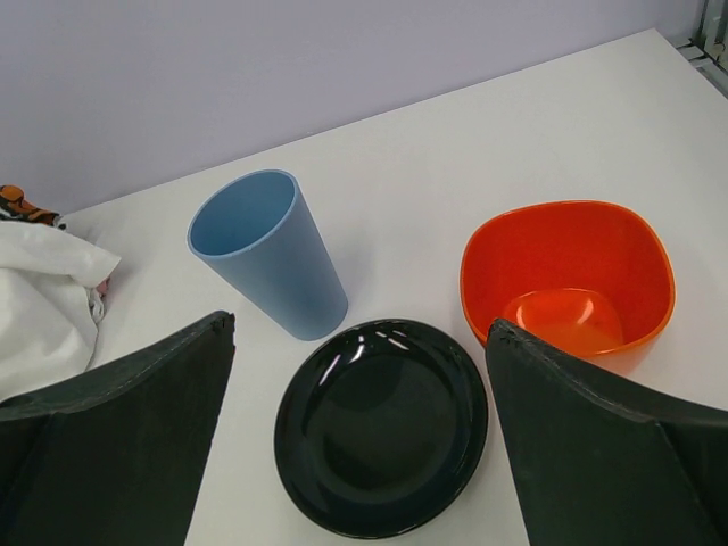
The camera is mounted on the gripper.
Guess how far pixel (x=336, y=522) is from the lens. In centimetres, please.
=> 26.5 cm
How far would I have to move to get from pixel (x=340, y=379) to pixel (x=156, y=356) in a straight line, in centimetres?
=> 24.7 cm
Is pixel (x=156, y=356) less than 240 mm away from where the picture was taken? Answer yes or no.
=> yes
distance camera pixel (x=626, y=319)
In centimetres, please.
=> 28.7 cm
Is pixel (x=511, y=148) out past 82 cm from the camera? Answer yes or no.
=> no
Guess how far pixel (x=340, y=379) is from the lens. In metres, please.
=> 0.339 m
